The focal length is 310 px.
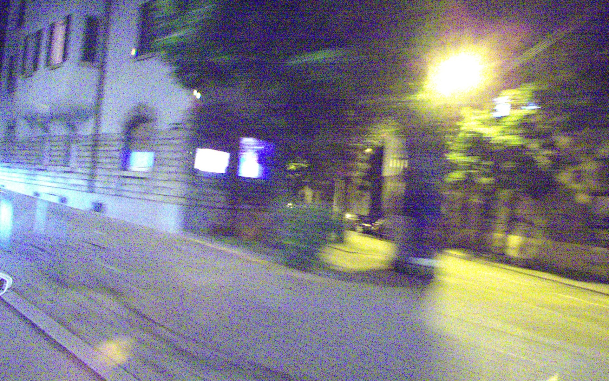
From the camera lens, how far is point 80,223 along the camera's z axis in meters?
8.49

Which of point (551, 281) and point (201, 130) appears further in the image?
point (551, 281)

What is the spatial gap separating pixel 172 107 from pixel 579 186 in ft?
60.9

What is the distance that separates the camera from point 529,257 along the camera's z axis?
17.2 m

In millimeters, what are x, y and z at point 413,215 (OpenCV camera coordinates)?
(2825, 410, 8218)

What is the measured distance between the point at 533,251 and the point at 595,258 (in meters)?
2.72

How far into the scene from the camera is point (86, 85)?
35.5ft

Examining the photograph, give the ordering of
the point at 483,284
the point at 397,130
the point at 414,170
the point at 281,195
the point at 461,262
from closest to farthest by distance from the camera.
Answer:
1. the point at 397,130
2. the point at 281,195
3. the point at 414,170
4. the point at 483,284
5. the point at 461,262

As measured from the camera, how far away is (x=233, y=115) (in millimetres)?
9242

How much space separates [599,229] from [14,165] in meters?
27.5

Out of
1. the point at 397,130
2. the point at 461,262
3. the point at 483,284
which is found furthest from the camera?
the point at 461,262

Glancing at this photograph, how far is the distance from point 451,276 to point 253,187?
6.51 meters

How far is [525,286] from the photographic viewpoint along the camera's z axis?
1022cm

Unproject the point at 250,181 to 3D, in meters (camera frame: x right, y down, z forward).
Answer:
(-1.79, -0.56, 10.09)

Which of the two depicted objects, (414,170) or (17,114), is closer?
(414,170)

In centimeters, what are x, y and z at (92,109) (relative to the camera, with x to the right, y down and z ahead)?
(-751, -304, 1098)

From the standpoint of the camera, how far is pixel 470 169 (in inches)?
710

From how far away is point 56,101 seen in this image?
11.1 meters

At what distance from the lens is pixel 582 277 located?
1363cm

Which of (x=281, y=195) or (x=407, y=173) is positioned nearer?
(x=281, y=195)

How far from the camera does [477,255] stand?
1612 cm

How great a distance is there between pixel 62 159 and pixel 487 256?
19992mm

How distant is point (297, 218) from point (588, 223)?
1630cm
